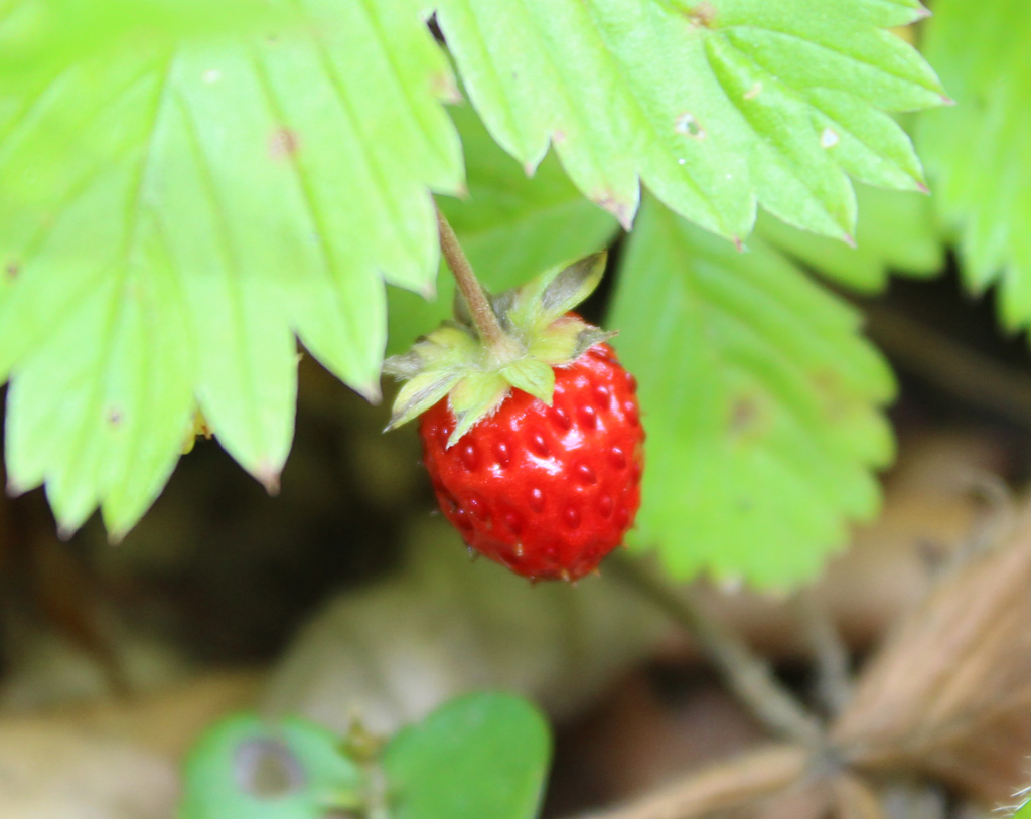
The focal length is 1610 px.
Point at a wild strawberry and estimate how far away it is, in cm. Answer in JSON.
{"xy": [528, 430], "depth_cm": 7.7}
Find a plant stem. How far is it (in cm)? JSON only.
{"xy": [727, 657], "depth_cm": 11.8}
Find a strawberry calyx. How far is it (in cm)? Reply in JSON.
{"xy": [499, 355], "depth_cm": 7.8}
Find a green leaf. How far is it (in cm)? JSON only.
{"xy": [745, 406], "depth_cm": 10.9}
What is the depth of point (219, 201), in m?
0.074
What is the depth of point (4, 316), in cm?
7.3
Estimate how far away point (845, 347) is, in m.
0.108
